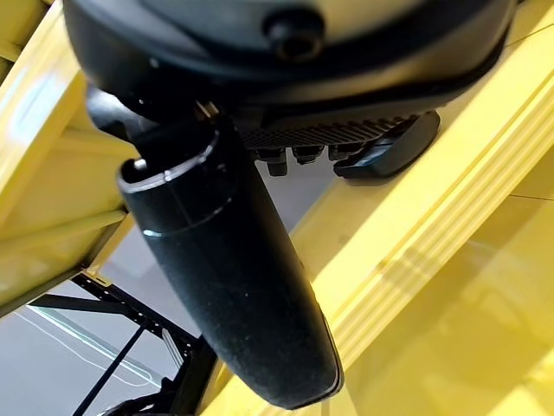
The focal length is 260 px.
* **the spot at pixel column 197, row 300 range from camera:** 6.9 cm
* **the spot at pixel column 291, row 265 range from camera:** 7.4 cm
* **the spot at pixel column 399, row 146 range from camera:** 37.6 cm
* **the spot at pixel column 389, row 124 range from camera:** 7.0 cm
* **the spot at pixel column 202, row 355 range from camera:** 62.9 cm
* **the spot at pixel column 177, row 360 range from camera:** 72.1 cm
